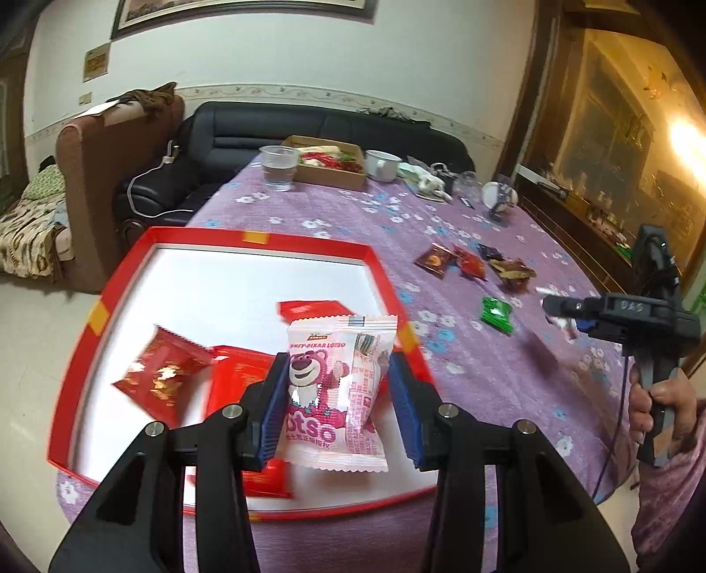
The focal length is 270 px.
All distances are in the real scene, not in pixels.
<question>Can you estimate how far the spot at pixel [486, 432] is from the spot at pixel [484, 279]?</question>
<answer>Estimated: 13.9 inches.</answer>
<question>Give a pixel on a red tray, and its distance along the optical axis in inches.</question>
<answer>[379, 273], 11.5 inches</answer>
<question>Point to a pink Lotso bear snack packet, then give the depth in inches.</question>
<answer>[339, 392], 3.9 inches</answer>
